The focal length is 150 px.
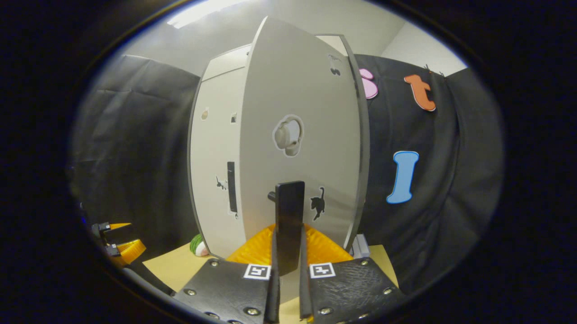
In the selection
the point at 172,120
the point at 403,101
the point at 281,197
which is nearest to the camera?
the point at 281,197

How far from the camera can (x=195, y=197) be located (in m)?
0.42

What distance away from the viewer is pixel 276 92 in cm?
14.7

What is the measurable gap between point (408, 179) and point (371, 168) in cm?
23.6

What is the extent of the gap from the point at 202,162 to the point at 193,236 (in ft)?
2.78

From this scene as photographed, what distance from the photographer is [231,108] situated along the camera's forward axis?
1.179 ft

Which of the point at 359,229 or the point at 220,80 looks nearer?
the point at 220,80

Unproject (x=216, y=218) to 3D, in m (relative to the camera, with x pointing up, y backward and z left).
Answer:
(-0.196, -0.407, 0.240)

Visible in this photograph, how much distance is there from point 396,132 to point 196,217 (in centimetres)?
97.5

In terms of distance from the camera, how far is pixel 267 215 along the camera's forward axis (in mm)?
153

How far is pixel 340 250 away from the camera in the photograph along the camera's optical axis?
0.09m

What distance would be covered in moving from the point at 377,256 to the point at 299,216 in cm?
86.1

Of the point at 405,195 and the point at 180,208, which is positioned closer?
the point at 405,195

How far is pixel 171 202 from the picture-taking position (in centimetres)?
66.9

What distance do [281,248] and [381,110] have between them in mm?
752

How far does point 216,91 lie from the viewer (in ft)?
1.22

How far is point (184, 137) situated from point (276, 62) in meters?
0.94

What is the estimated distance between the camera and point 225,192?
38.4cm

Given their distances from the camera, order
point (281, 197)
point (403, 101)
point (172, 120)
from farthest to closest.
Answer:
point (172, 120), point (403, 101), point (281, 197)

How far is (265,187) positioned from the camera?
151 mm

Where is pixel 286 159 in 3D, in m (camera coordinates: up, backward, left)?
(0.008, -0.162, 0.004)

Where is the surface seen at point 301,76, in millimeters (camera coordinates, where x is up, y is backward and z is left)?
(140, -166, -16)
